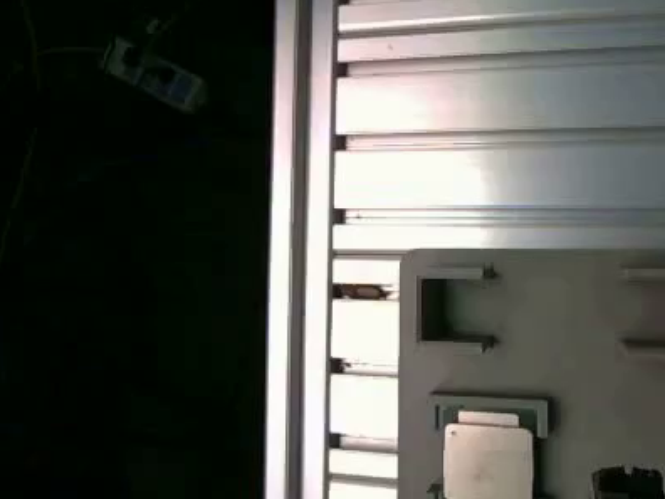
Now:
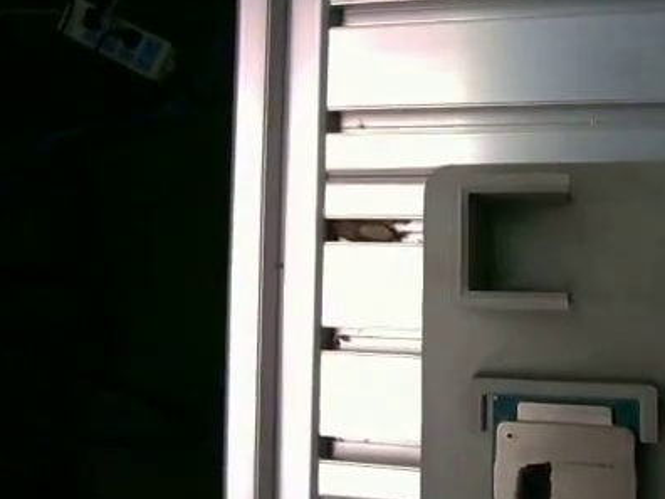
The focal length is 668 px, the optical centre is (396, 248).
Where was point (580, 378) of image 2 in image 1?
[502, 395]
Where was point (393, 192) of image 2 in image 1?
[380, 265]
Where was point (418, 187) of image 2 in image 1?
[396, 262]
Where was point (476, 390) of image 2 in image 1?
[431, 403]
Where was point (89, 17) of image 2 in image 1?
[129, 56]
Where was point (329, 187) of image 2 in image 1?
[336, 261]
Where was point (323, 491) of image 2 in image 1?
[332, 471]
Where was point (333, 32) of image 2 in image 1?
[338, 154]
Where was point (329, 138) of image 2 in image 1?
[336, 228]
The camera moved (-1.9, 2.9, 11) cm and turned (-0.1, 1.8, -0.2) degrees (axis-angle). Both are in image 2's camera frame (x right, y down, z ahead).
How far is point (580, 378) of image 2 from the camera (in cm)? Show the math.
Match in image 1: (502, 395)
Lens distortion: small
Without the rotation = (502, 395) rotated by (0.1, -1.8, 0.2) degrees = (480, 393)
Shift in x = 480 - 580 = -100 px
Pixels from centre = 480 - 396 = 84 px
Depth = (focal length * move right - pixels from centre * move ahead) / shift = (668 * (-1.9) - 84 * 11) / (-100) = (-1269.2 - 924) / (-100) = -2193.2 / (-100) = 21.9 cm
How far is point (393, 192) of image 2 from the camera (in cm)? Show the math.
Match in image 1: (380, 265)
Lens distortion: small
Without the rotation = (380, 265) rotated by (0.1, -1.8, 0.2) degrees = (359, 264)
Shift in y = 264 - 192 = 72 px
Pixels from centre = 264 - 248 = 16 px
Depth = (focal length * move down - pixels from centre * move ahead) / shift = (668 * 2.9 - 16 * 11) / 72 = (1937.2 - 176) / 72 = 1761.2 / 72 = 24.5 cm
